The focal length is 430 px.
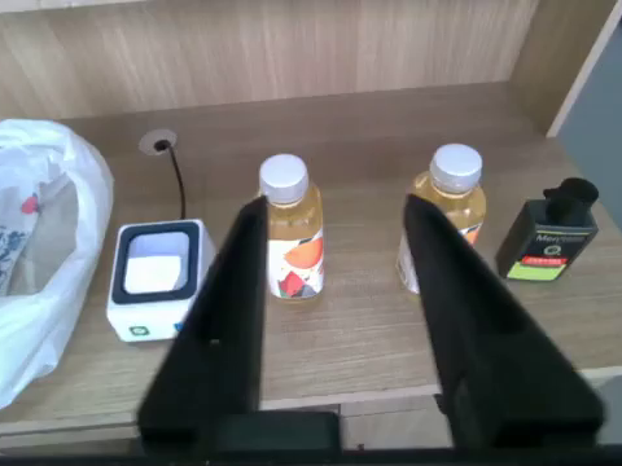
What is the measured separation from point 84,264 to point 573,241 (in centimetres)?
49.7

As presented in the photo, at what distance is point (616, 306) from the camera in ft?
1.551

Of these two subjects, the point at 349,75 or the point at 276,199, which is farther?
the point at 349,75

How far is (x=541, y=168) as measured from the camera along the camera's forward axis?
59.8 centimetres

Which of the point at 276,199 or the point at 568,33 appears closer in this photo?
the point at 276,199

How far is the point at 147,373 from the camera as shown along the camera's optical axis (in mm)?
422

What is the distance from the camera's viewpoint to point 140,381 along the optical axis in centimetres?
41.8

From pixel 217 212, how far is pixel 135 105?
0.252 m

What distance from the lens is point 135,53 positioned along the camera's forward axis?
58.1cm

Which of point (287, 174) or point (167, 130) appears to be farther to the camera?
point (167, 130)

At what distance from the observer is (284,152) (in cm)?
61.4

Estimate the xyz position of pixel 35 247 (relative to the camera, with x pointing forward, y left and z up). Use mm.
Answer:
(511, 342, -19)

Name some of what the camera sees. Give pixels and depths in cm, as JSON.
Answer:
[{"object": "scanner", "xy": [152, 280], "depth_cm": 42.7}]

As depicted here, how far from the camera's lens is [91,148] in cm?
52.1

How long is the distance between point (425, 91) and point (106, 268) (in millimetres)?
550

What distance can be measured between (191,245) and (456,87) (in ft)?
1.682

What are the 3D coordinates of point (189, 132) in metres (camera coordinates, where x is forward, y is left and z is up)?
(0.635, 0.184, 0.152)

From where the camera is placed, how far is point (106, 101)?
25.01 inches
